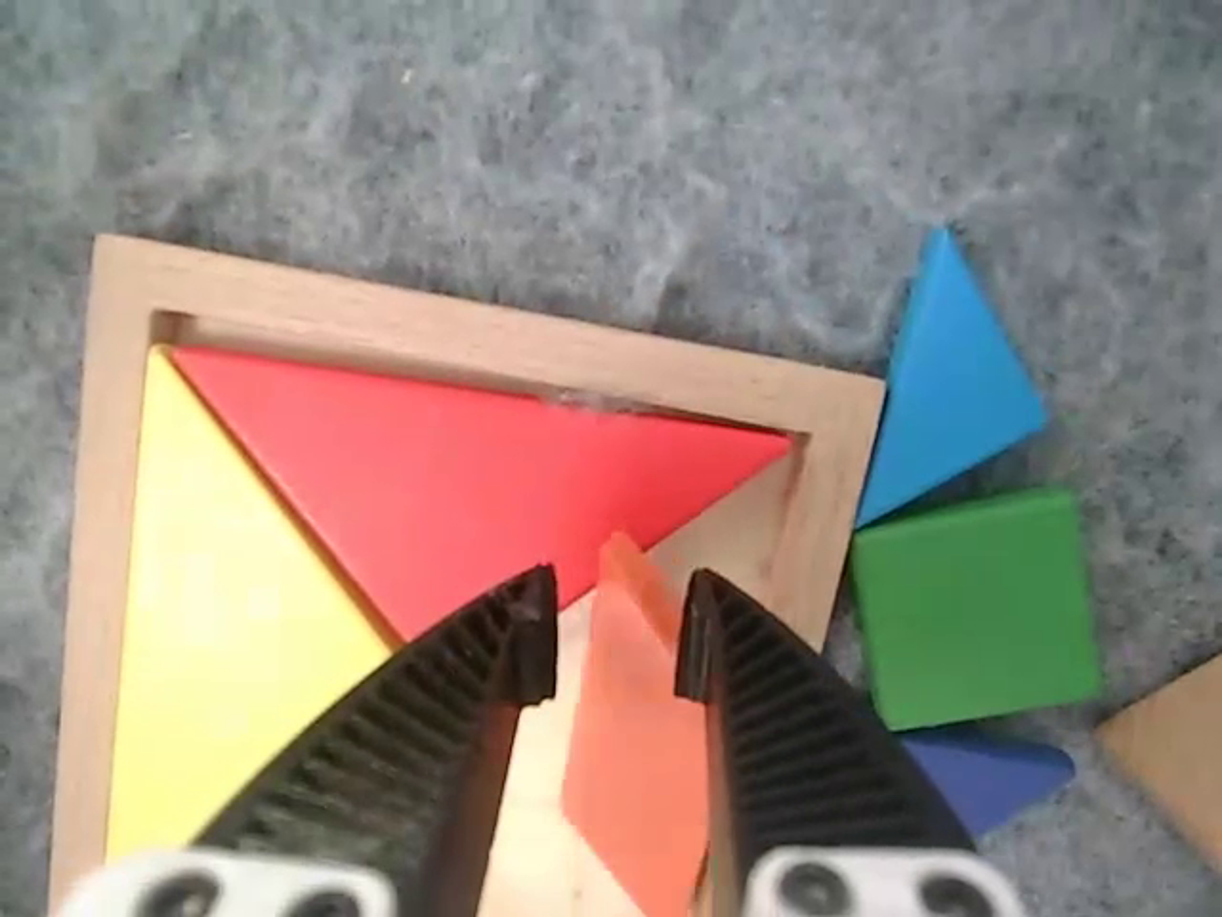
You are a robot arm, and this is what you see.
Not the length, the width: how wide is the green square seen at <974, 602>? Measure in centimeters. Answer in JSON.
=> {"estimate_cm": 3.6}
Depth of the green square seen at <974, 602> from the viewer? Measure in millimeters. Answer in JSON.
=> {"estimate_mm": 143}
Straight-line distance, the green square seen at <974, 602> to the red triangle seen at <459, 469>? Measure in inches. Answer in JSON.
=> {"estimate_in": 3.4}
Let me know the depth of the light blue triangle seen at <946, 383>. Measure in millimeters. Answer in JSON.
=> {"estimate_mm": 137}
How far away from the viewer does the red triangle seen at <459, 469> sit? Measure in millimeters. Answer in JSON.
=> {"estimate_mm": 137}
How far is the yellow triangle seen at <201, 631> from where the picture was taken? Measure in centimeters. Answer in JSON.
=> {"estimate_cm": 14.2}
